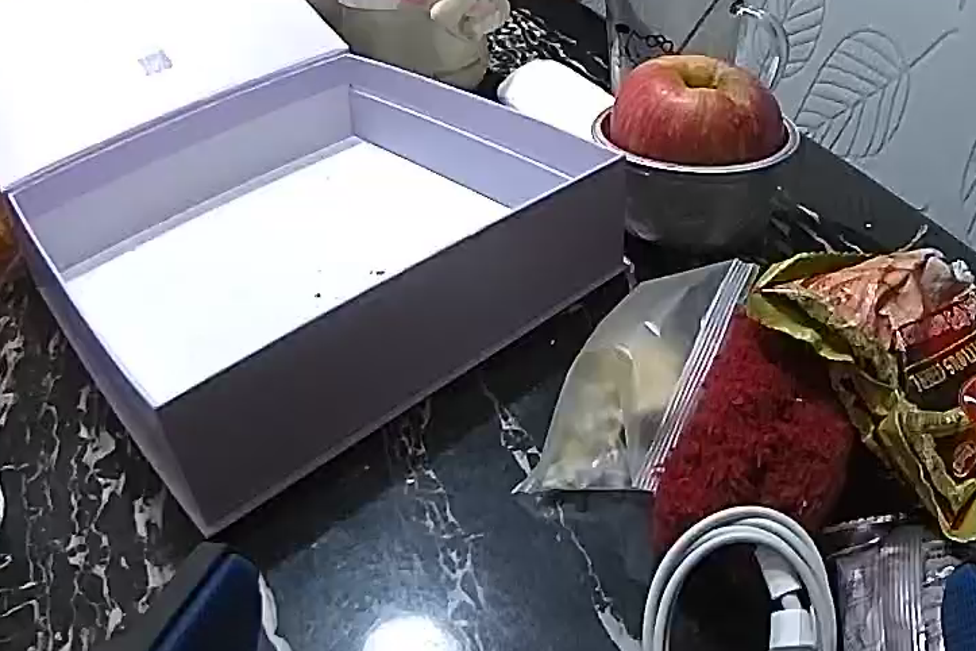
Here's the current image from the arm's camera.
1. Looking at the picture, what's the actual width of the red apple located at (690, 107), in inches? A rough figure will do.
Approx. 3 in
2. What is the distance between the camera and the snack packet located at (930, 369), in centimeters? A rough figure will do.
Approx. 22 cm
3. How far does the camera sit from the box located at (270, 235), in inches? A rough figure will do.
Approx. 16 in
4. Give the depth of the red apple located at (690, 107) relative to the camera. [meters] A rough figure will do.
Approx. 0.35 m
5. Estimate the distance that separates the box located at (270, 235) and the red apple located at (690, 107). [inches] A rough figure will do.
Approx. 9 in
